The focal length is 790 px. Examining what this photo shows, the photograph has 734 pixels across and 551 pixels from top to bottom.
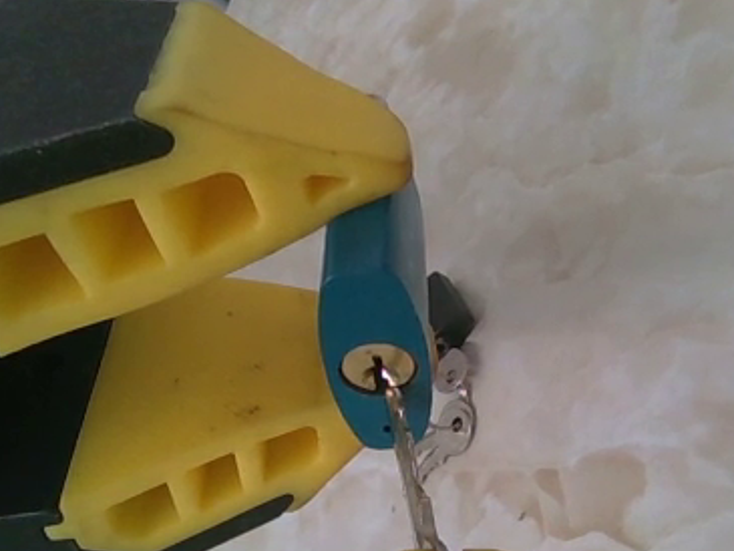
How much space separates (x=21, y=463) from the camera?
125 mm

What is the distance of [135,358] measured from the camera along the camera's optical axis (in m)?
0.139

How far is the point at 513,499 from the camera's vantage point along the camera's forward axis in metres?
0.243

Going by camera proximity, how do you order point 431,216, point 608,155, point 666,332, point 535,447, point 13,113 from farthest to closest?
point 431,216
point 608,155
point 535,447
point 666,332
point 13,113

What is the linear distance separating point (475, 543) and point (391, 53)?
281 millimetres

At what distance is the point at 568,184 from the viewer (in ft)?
0.923

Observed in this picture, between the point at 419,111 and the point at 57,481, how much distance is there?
0.297 meters

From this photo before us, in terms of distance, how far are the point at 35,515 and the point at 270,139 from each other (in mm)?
66

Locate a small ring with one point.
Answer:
(451, 409)

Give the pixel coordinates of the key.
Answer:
[411,479]

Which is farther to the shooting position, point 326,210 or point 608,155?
point 608,155

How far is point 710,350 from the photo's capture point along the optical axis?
0.683ft

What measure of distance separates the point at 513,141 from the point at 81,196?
245 mm

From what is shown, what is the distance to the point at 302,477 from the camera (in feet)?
0.449

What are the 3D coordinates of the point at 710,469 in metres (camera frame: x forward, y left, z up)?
(0.195, -0.088, -0.050)

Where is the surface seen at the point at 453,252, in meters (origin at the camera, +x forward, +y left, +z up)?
(0.320, -0.035, 0.009)

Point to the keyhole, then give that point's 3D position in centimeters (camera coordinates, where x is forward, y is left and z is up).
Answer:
[377,366], at (11.2, -0.2, -1.3)

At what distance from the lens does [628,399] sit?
22.4cm

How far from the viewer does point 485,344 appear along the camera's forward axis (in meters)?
0.282

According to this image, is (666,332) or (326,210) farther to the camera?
(666,332)
